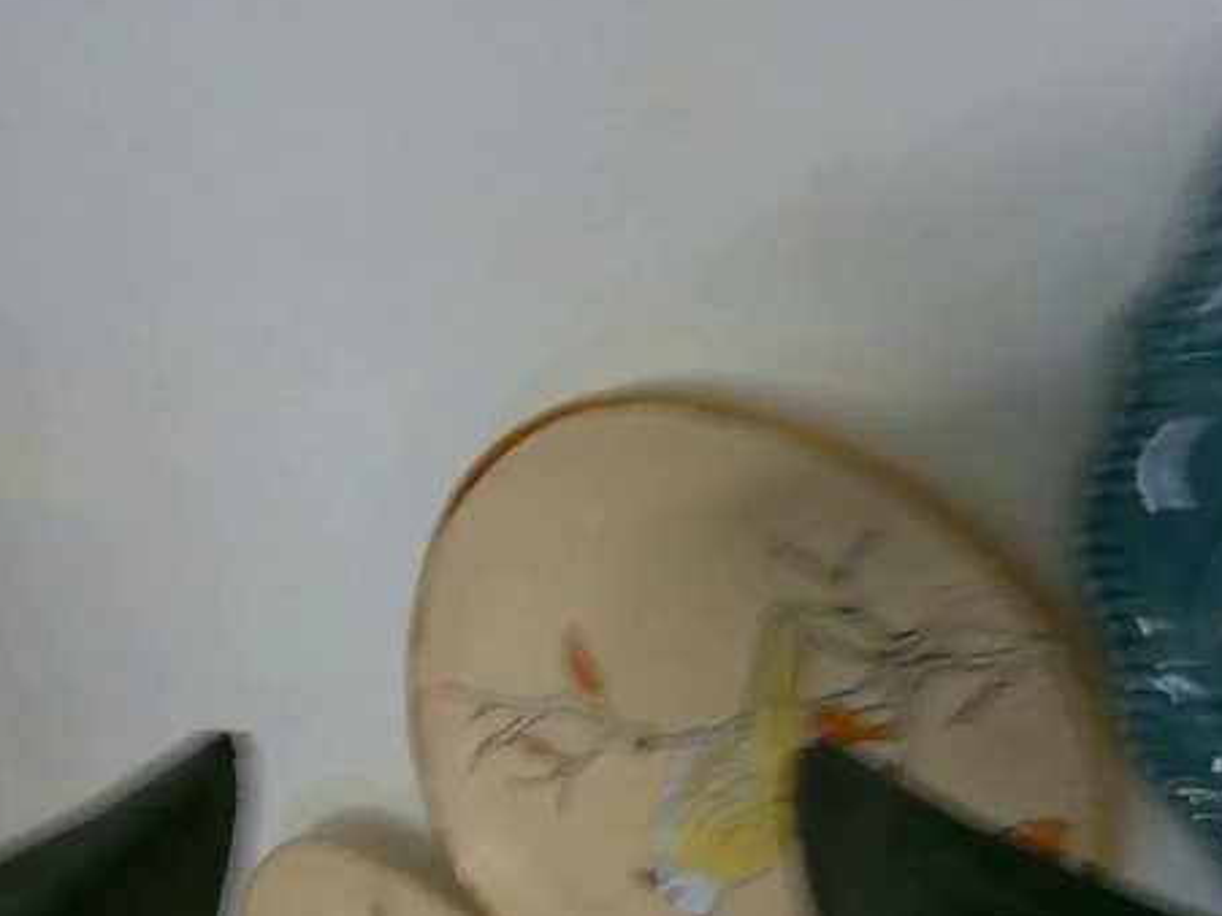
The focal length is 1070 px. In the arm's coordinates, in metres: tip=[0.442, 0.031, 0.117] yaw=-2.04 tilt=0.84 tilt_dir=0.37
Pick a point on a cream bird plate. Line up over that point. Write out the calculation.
Cream bird plate: at (676, 586)
Where the gripper would land: (871, 556)
Offset right in the picture: about -0.050 m
Offset up in the picture: about -0.018 m
Picture right, in the arm's axes = (cos(yaw), sin(yaw)) = (cos(-2.04), sin(-2.04)) = (-0.452, -0.892)
Picture up, in the arm's axes = (-sin(yaw), cos(yaw)) = (0.892, -0.452)
Move = offset right * picture right + offset up * picture up = -0.050 * (-0.452, -0.892) + (-0.018) * (0.892, -0.452) = (0.007, 0.053) m
Target = tip + move = (0.442, 0.031) + (0.007, 0.053) = (0.449, 0.084) m
Distance to move = sqrt(0.007^2 + 0.053^2) = 0.053 m
Lined up before moving (within 0.02 m)? 0.053 >= 0.02, so no
